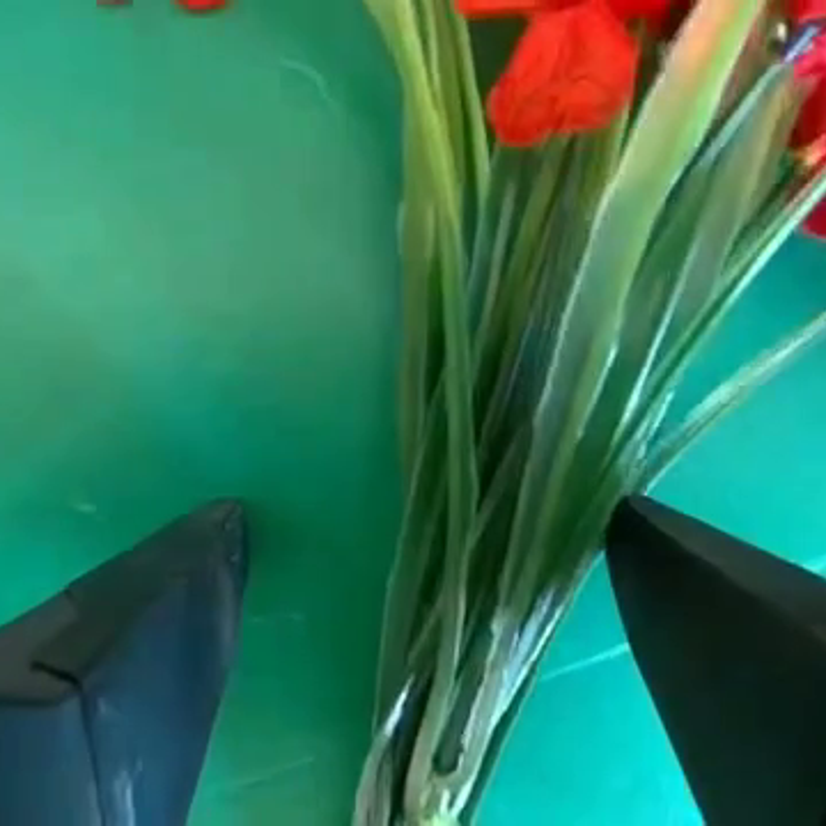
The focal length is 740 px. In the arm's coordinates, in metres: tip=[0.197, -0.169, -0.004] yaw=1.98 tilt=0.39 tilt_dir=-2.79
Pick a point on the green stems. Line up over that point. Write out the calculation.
Green stems: at (503, 528)
Where the gripper would land: (424, 538)
Offset right in the image ≈ 0.011 m
Offset up in the image ≈ 0.002 m
Image right, in the arm's axes = (cos(yaw), sin(yaw)) = (cos(1.98), sin(1.98)) = (-0.398, 0.917)
Image up, in the arm's axes = (-sin(yaw), cos(yaw)) = (-0.917, -0.398)
Move = offset right × image right + offset up × image up = 0.011 × (-0.398, 0.917) + 0.002 × (-0.917, -0.398) = (-0.006, 0.009) m
New position = tip + move = (0.197, -0.169) + (-0.006, 0.009) = (0.191, -0.160) m
Distance to move = √((-0.006)² + 0.009²) = 0.011 m
Lined up before moving (within 0.02 m)? 0.011 < 0.02, so yes
